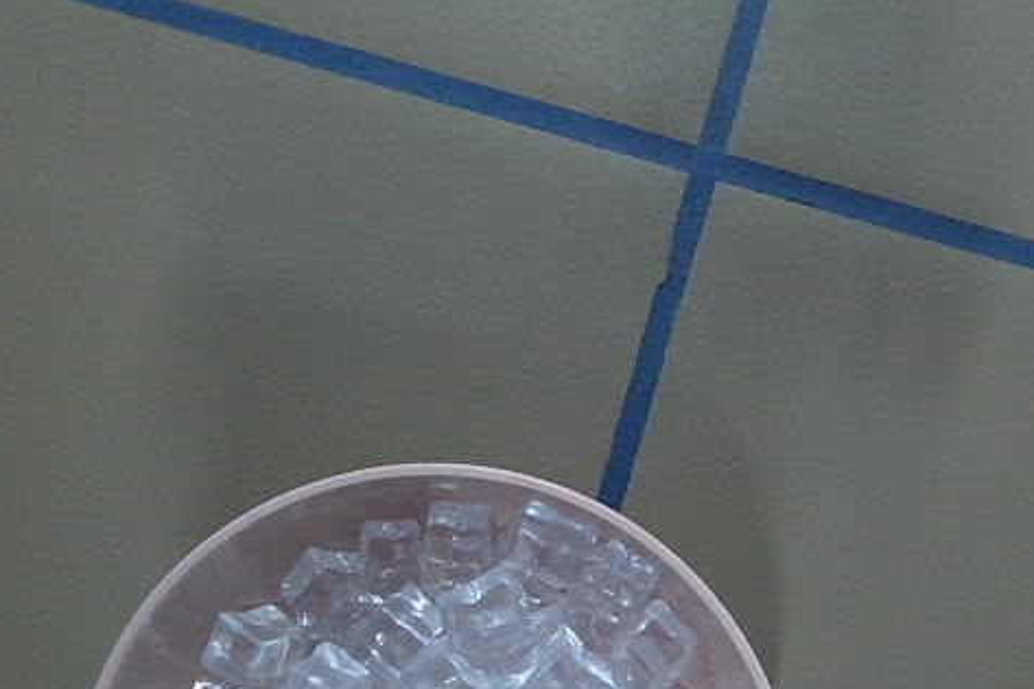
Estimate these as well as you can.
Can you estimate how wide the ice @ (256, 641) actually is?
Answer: 25mm
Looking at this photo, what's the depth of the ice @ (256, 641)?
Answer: 325mm
